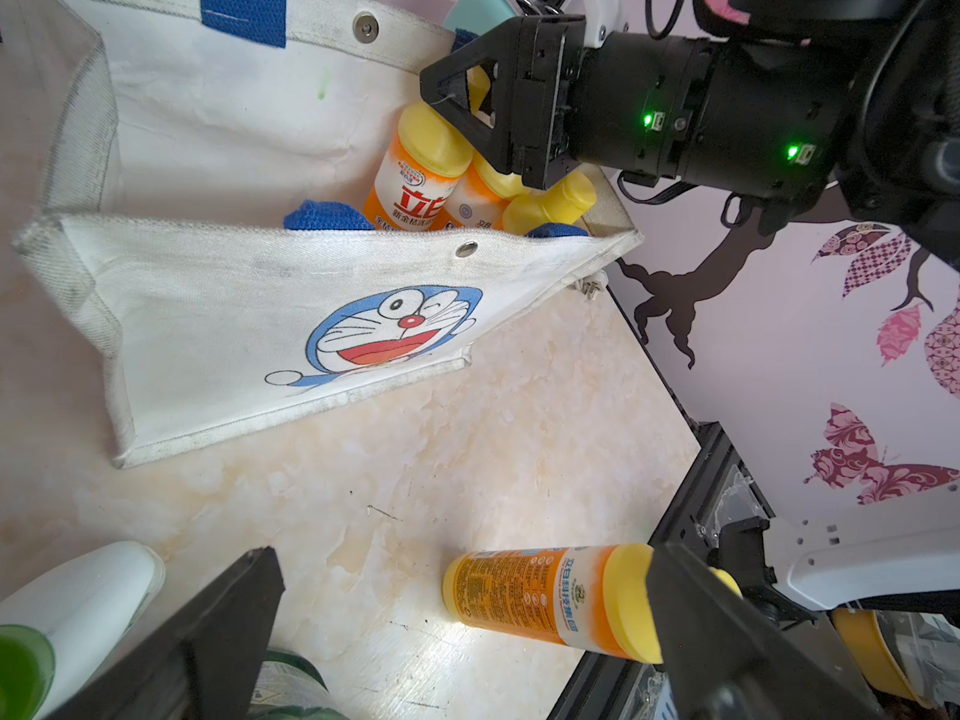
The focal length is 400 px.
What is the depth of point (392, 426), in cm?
39.2
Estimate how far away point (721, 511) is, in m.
0.632
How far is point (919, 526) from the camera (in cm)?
30.6
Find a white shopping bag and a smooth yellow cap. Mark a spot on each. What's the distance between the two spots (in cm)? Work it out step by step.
White shopping bag: at (261, 324), depth ≈ 19.3 cm
Smooth yellow cap: at (434, 143), depth ≈ 26.1 cm
Difference across the image ≈ 13.7 cm
Depth difference = 26.1 − 19.3 = 6.8 cm
Distance = √(difference across the image² + depth difference²) = √(13.7² + 6.8²) = 15.3 cm
